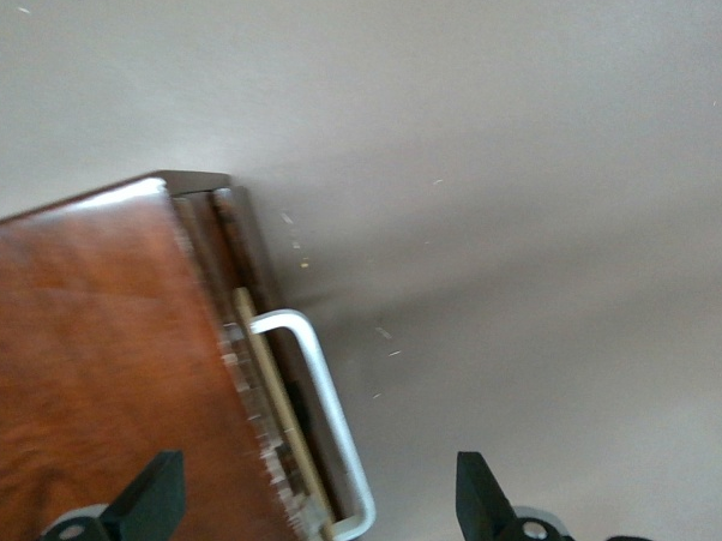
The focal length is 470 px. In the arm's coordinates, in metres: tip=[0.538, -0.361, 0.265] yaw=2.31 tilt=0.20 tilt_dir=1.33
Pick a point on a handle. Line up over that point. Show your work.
Handle: pixel (350, 528)
Spot straight below the gripper: (310, 343)
Offset right in the image ~ 0.020 m
Offset up in the image ~ -0.128 m
Image right, in the arm's axes = (cos(yaw), sin(yaw)) = (cos(2.31), sin(2.31)) = (-0.674, 0.739)
Image up, in the arm's axes = (-sin(yaw), cos(yaw)) = (-0.739, -0.674)
Move = offset right * image right + offset up * image up = 0.020 * (-0.674, 0.739) + (-0.128) * (-0.739, -0.674) = (0.081, 0.101) m
Target = tip + move = (0.538, -0.361) + (0.081, 0.101) = (0.619, -0.260) m
Length of the move = sqrt(0.081**2 + 0.101**2) = 0.129 m
Lined up before moving (within 0.02 m)? 0.129 >= 0.02, so no
